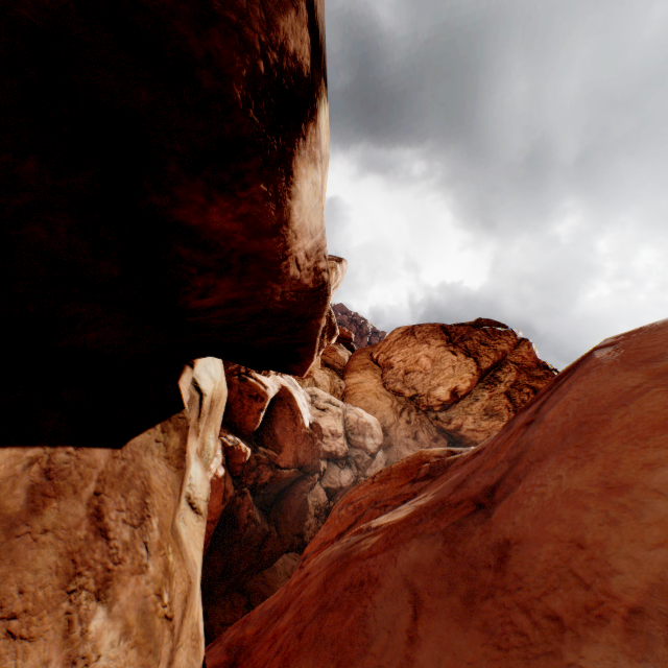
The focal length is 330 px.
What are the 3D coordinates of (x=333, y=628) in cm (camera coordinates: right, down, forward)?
(0, 263, 298)

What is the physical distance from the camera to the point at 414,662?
214cm

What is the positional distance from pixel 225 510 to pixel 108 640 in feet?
55.9

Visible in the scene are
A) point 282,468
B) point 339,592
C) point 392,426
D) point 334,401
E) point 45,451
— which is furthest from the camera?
point 392,426

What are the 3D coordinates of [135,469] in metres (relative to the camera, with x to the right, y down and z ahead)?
(-1.94, 1.32, 3.26)

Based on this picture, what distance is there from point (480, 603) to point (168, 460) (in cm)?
329

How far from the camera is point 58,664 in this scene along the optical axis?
7.01ft

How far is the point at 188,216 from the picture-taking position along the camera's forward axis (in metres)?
1.76

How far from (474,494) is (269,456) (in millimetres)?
17445

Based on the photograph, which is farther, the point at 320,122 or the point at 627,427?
the point at 627,427

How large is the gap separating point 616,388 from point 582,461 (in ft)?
3.56

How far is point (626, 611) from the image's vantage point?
155 centimetres

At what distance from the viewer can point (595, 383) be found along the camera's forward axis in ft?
12.3

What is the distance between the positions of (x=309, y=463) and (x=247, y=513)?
4.51 meters

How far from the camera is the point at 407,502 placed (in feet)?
25.7

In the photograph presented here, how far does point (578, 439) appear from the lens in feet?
10.1

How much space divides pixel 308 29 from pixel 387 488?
1030 centimetres

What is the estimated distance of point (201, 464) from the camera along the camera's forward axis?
16.9 ft

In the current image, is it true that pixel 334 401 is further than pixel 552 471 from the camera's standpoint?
Yes

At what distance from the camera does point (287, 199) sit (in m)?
2.02

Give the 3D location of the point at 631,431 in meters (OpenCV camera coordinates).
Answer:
(2.24, 0.74, 2.52)

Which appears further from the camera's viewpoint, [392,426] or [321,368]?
[321,368]

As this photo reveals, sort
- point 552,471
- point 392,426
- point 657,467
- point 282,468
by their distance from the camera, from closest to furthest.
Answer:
1. point 657,467
2. point 552,471
3. point 282,468
4. point 392,426
